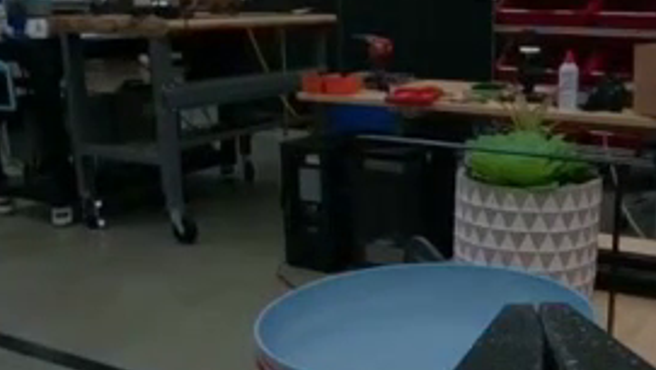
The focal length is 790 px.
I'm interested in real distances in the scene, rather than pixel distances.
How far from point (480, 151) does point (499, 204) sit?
2.10 inches

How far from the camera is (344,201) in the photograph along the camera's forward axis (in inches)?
105.97

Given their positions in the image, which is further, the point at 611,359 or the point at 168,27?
the point at 168,27

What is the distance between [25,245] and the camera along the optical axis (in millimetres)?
3249

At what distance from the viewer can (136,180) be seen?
3659 mm

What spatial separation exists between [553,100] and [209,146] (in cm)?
172.8

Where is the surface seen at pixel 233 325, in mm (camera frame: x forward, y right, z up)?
(2389, -265, -415)

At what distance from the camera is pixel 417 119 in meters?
2.63

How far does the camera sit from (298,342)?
49.9 centimetres

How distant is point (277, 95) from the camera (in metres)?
3.62

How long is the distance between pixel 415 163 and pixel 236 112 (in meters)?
1.45

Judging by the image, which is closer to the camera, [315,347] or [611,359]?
[611,359]

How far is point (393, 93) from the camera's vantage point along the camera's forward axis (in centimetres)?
277.5

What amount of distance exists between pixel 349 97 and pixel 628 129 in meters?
0.94

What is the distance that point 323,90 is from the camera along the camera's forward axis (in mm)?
2874

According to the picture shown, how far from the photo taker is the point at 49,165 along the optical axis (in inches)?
137.59

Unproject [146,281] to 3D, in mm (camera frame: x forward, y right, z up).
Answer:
(2785, -592, -328)

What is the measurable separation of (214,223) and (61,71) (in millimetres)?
838

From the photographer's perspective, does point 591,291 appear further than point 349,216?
No

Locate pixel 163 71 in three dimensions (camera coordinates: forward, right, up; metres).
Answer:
(3.223, -0.615, 0.438)

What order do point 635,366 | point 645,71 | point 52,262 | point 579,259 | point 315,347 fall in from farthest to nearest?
1. point 52,262
2. point 645,71
3. point 579,259
4. point 315,347
5. point 635,366

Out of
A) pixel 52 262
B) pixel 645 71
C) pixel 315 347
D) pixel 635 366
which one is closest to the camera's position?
pixel 635 366

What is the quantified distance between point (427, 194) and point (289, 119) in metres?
1.36
